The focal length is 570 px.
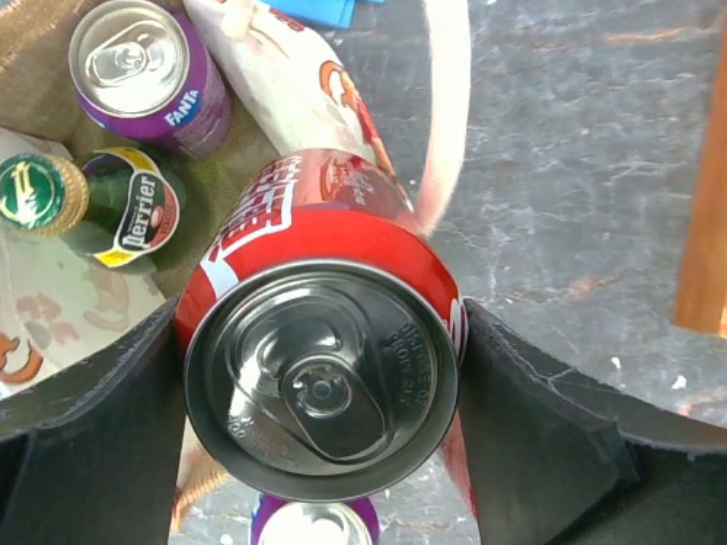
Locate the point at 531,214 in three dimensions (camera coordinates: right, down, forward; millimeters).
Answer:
(111, -39, 385)

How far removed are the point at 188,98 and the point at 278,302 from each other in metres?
0.187

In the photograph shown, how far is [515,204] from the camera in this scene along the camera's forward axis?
1.259 ft

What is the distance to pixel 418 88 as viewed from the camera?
374 millimetres

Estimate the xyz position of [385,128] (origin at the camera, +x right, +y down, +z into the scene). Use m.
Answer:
(0.014, -0.095, 0.374)

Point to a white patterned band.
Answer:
(48,308)

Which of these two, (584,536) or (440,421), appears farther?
(440,421)

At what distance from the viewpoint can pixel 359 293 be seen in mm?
106

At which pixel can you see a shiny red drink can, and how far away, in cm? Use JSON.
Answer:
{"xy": [325, 389], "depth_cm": 10.8}

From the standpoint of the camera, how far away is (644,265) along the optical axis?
394 millimetres

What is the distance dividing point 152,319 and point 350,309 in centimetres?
4.8

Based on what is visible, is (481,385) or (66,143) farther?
(66,143)

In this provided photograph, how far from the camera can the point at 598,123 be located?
386 mm

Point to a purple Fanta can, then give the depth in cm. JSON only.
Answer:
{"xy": [143, 70], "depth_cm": 24.8}

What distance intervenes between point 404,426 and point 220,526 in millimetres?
313

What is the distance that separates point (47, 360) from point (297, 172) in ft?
0.584

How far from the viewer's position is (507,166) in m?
0.382

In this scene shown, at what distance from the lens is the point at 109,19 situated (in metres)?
0.243

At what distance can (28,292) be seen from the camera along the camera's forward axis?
0.850ft

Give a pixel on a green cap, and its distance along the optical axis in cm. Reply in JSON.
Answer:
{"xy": [26, 193], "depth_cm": 17.6}

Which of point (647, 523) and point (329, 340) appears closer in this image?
point (647, 523)
